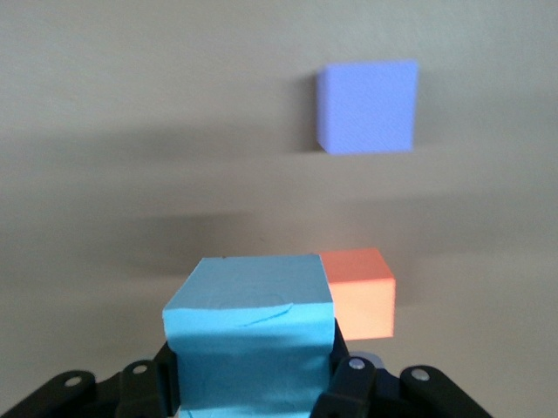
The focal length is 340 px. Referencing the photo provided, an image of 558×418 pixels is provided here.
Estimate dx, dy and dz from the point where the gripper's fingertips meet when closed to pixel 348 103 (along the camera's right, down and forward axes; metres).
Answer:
(0.056, -0.131, 0.061)

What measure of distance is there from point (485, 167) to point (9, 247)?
1.507ft

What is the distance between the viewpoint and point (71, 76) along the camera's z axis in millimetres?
275

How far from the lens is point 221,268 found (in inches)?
6.25

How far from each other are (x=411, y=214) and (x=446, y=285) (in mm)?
92

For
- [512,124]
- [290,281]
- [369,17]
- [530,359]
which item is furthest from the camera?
[530,359]

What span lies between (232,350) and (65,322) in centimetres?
32.9

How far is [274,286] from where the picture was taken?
0.136 m

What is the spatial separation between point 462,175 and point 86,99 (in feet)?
1.102

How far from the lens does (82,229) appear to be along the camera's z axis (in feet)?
1.059

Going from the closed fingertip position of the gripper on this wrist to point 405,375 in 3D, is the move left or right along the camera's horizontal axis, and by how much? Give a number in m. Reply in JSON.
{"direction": "right", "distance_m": 0.050}

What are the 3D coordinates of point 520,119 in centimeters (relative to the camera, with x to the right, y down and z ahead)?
(20.7, -7.9, 28.9)

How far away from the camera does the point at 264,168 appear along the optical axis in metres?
0.302

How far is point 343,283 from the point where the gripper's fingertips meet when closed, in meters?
0.136

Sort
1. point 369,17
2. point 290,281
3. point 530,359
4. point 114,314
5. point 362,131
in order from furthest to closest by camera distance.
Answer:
point 530,359, point 114,314, point 369,17, point 362,131, point 290,281

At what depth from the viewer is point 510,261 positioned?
13.33 inches

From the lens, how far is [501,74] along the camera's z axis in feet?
0.907

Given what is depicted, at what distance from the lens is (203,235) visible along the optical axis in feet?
1.067

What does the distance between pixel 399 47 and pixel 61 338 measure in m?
0.443

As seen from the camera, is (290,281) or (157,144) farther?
(157,144)

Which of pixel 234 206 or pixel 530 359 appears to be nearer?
pixel 234 206

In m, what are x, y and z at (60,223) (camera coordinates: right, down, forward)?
(-0.211, 0.012, 0.320)

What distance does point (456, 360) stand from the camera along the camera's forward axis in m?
0.383

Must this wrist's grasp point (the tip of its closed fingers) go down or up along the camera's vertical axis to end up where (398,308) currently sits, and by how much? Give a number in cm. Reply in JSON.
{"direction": "down", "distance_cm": 4.5}

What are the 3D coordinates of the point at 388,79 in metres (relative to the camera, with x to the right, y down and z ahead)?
(0.070, -0.086, 0.219)

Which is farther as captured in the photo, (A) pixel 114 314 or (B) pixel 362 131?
(A) pixel 114 314

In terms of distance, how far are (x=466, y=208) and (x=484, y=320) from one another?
0.137m
